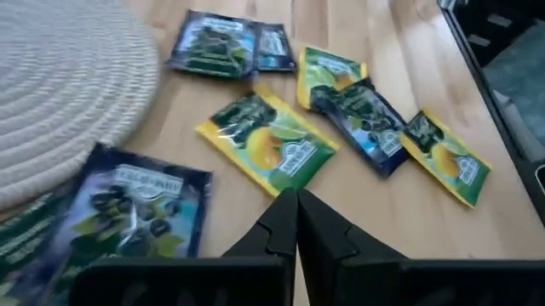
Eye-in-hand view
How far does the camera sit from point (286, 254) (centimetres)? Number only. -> 6
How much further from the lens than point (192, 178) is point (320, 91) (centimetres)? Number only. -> 7
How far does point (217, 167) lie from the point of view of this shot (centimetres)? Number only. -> 17
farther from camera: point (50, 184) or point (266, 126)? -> point (266, 126)
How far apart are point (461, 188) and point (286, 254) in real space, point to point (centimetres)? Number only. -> 20
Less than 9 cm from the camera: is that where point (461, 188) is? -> Nope
